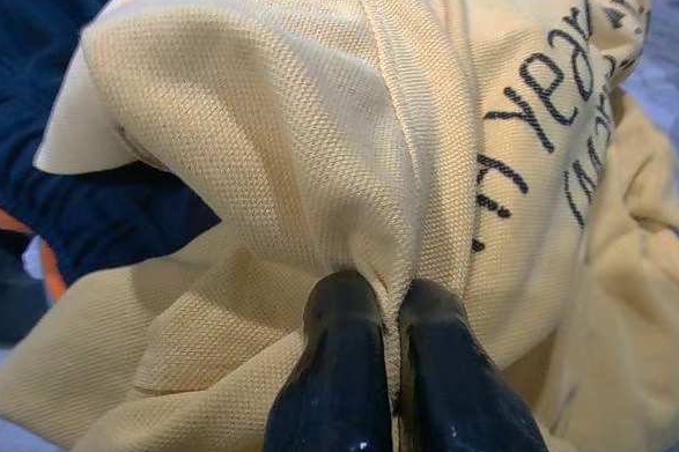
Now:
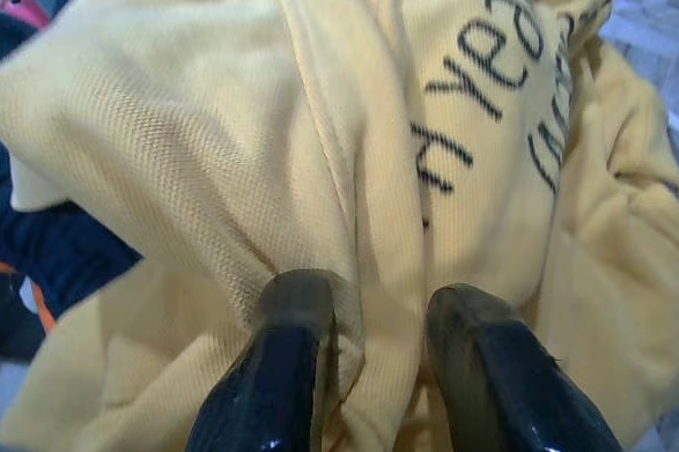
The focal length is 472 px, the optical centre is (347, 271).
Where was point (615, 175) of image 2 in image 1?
[630, 215]
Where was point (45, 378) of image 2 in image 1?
[65, 334]
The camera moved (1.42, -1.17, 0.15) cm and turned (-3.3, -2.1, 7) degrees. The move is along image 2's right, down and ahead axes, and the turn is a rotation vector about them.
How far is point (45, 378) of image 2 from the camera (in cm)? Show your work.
Match in image 1: (65, 334)
Lens distortion: small
Corrected for the turn = (65, 334) rotated by (3.3, 2.1, -7) degrees = (98, 337)
Disparity in x = 98 - 45 = 53 px
Pixels from centre = 98 - 347 = -249 px
Depth = (focal length * move right - pixels from centre * move ahead) / disparity = (472 * 1.42 - (-249) * 0.15) / 53 = (670.24 - (-37.35)) / 53 = 707.59 / 53 = 13.4 cm
